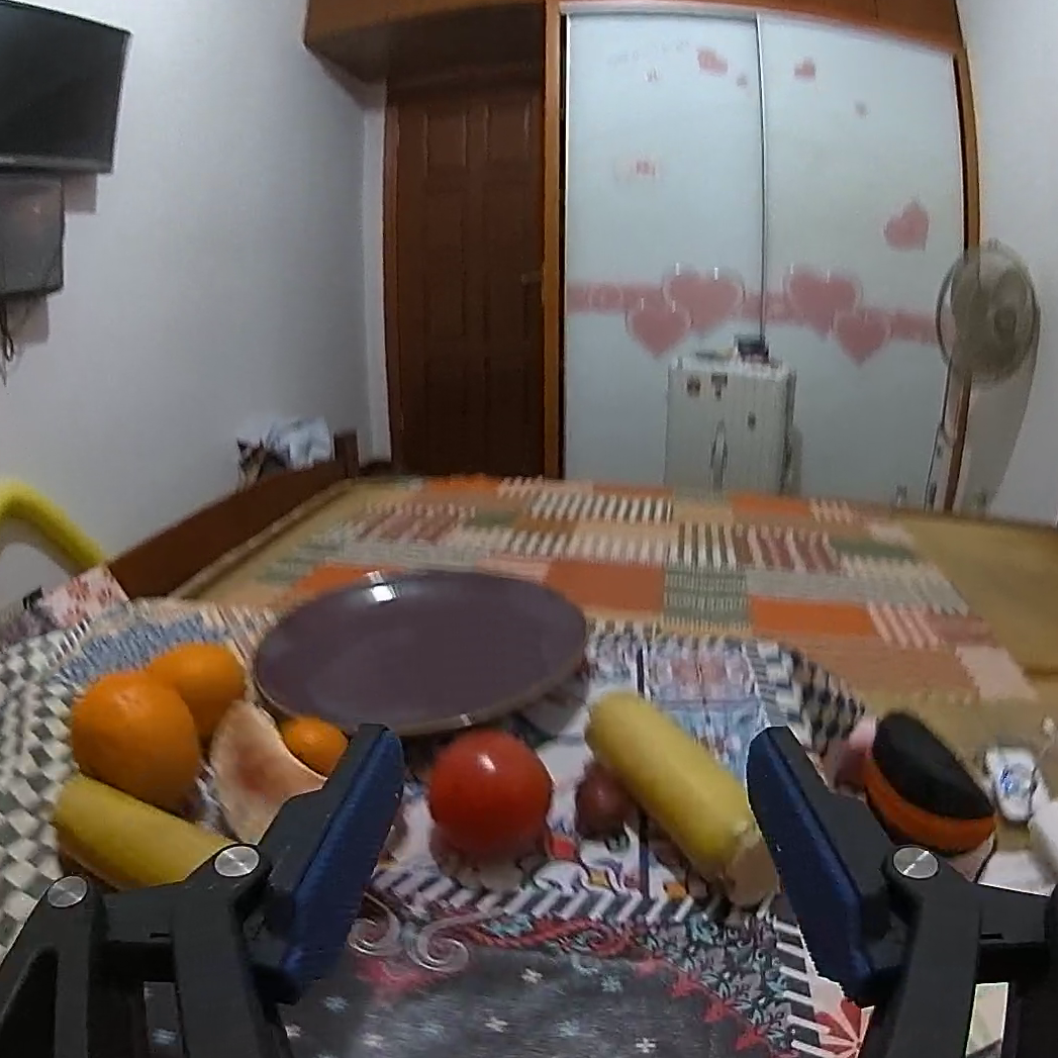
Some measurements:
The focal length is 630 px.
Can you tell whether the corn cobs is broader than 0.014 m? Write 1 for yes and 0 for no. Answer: 1
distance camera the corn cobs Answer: ~0.223 m.
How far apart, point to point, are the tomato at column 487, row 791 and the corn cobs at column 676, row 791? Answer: ~0.070 m.
